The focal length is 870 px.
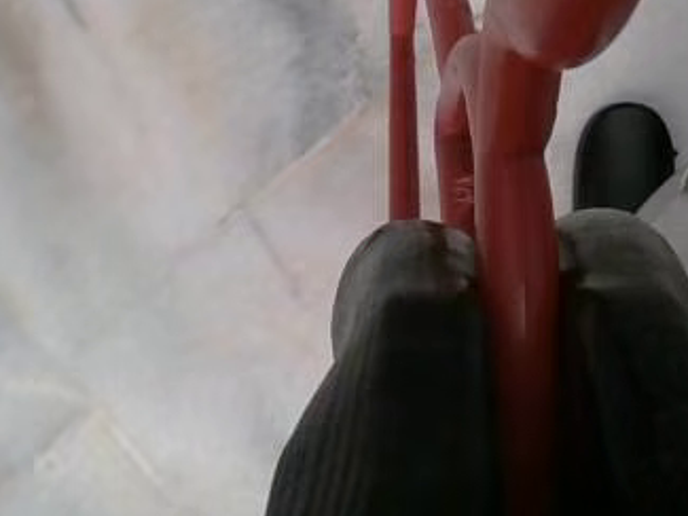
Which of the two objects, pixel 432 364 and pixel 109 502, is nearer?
pixel 432 364

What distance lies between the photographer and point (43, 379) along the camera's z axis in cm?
73.4

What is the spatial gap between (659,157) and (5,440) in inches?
22.47

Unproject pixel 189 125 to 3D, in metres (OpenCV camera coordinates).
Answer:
(-0.115, -0.101, 0.667)

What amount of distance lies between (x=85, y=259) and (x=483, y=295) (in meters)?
0.664

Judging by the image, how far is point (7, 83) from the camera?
0.687 metres

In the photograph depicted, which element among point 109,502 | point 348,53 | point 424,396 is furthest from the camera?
point 109,502

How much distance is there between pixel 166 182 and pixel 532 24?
63.4cm

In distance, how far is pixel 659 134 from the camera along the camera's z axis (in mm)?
586

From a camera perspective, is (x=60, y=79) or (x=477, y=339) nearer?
(x=477, y=339)

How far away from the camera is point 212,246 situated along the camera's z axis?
68.2cm

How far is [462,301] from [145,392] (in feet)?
2.216

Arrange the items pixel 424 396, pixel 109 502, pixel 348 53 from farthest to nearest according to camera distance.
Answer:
pixel 109 502, pixel 348 53, pixel 424 396

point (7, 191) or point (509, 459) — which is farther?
point (7, 191)

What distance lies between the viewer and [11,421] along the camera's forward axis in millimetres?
754

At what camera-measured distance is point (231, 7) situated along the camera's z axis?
643 mm

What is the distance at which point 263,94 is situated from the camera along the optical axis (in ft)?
2.138

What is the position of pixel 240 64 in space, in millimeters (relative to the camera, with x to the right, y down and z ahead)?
(-76, -146, 650)

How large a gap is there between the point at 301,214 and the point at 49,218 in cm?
20.0

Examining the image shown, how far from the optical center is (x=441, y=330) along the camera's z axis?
68 mm

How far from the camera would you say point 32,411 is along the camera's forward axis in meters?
0.745

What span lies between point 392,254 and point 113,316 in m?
0.656

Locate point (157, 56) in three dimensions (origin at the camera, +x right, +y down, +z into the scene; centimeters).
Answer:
(-13.9, -15.3, 66.1)
